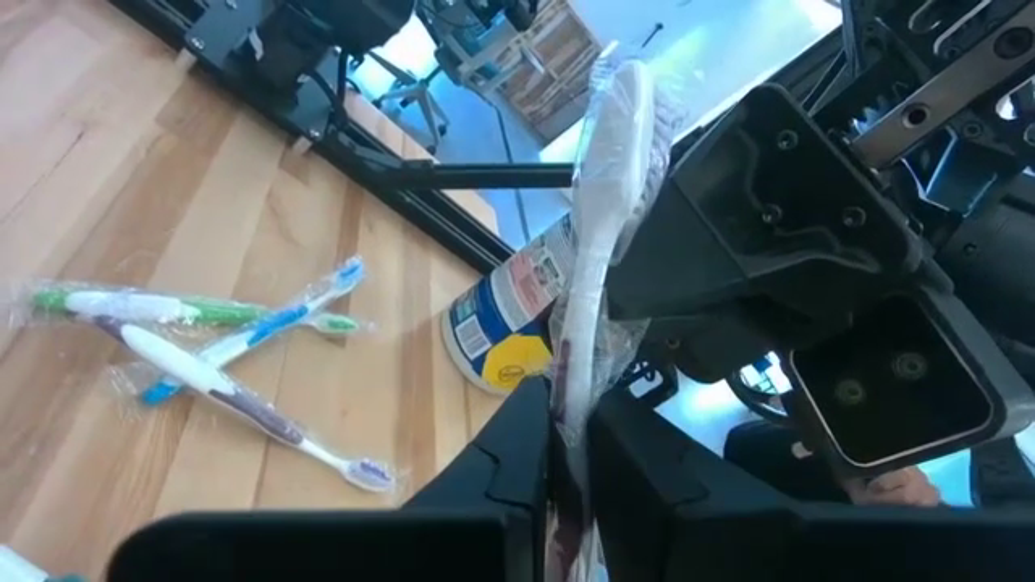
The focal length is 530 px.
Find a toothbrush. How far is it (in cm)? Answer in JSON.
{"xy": [164, 354], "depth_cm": 26.0}
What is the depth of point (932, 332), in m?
0.146
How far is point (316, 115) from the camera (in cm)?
48.7
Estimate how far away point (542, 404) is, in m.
0.090
